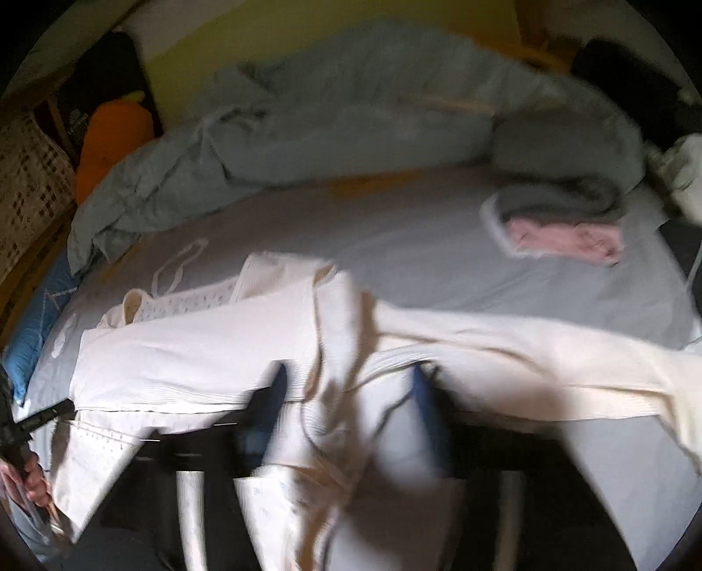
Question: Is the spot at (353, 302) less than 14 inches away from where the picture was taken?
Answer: Yes.

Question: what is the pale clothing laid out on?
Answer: it's on a bed with a grey sheet.

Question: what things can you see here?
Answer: a cream garment with its sleeve spread out, a rumpled duvet, some folded cloths, an orange cushion, and a hand holding a dark tool at the left edge.

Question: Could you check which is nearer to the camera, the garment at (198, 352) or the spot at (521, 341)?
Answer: The spot at (521, 341).

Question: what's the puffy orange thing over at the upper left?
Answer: looks like a cushion

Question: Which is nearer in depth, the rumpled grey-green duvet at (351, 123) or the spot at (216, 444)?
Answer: The spot at (216, 444).

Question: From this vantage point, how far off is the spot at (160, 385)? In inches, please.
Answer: About 7.8 inches.

